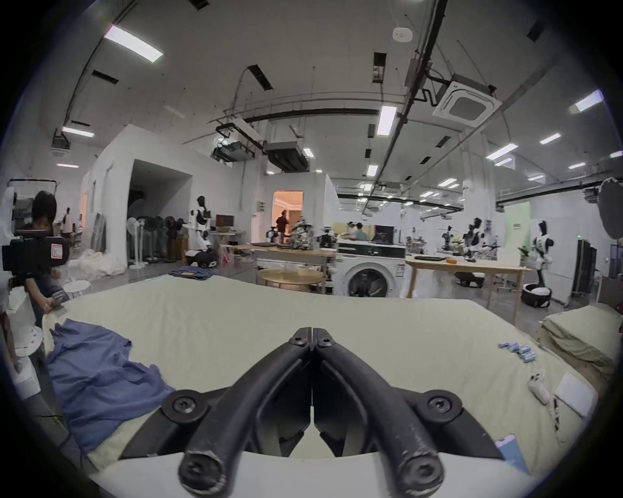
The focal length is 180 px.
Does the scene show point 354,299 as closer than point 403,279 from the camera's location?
Yes

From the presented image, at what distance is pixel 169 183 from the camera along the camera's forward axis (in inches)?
171.90

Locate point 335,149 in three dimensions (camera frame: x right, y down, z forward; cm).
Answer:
(118.3, -489.3, 815.6)

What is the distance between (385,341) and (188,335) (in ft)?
2.157

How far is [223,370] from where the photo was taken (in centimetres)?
36.0

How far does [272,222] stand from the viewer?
6831mm

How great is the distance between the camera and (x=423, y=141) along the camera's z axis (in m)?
6.025

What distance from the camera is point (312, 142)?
24.925 feet

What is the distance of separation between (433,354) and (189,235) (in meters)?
5.458

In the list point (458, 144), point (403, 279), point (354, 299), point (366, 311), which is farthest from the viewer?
point (458, 144)

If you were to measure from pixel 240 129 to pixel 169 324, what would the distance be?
4655mm

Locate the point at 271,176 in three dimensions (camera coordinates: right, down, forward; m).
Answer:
(-1.540, -2.756, 6.587)

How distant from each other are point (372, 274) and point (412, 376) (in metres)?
1.153

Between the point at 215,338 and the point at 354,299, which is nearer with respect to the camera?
the point at 215,338

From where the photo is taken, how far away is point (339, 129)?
251.04 inches

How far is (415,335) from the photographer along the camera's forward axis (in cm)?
57.0

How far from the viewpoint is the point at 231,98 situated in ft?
14.322

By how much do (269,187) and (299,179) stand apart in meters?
1.174

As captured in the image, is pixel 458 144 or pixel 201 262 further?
pixel 458 144

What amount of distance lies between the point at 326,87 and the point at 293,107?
1359mm

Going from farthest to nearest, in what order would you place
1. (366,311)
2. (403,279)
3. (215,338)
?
(403,279) → (366,311) → (215,338)

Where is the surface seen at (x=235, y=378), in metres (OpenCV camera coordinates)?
(-0.180, 0.308, 0.344)

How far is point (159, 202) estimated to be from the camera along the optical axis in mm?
4498
